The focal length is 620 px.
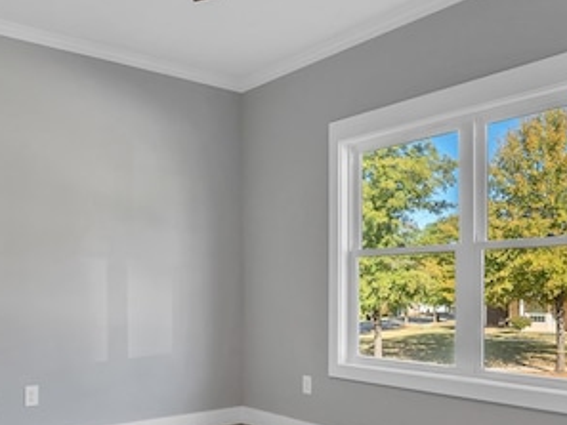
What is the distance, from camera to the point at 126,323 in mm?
4039

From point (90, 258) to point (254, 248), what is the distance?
1.26 m

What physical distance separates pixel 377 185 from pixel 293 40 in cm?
107

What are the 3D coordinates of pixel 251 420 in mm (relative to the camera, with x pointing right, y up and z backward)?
(-245, -1561, -4509)

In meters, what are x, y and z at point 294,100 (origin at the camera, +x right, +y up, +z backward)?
(0.07, 0.77, -4.44)

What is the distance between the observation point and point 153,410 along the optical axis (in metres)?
4.10

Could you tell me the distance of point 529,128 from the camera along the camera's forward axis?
3247mm

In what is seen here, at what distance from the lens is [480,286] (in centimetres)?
334

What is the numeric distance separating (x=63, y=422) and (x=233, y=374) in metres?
1.35

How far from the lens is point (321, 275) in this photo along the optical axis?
411cm

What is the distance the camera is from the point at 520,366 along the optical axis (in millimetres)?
3147

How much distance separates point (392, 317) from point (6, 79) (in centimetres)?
272

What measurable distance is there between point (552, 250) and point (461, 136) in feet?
2.63

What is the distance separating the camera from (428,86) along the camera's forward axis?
359cm

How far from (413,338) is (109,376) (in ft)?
6.37

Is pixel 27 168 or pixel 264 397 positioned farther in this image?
pixel 264 397

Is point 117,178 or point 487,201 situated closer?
point 487,201

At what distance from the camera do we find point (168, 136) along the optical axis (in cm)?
443

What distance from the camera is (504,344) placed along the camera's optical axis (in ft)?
10.6

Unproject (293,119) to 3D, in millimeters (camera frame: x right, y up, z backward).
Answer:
(58, 637, -4444)

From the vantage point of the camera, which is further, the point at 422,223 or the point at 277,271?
the point at 277,271
